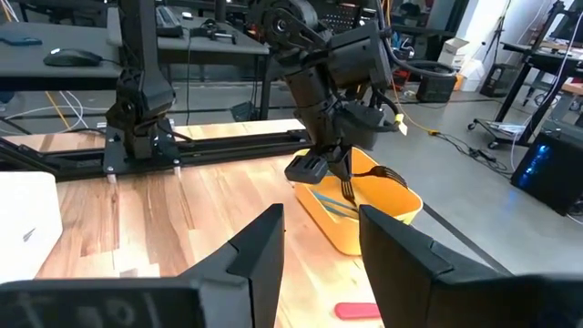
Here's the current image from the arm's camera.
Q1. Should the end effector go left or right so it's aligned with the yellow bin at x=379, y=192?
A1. Right, that's it.

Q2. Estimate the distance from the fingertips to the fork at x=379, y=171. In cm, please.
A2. That's about 42.9 cm.

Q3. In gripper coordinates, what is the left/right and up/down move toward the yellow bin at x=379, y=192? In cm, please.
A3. The gripper should go 13.4 cm to the right and 17.6 cm down.

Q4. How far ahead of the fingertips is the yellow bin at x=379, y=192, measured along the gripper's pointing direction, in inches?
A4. Approx. 14.9 in.

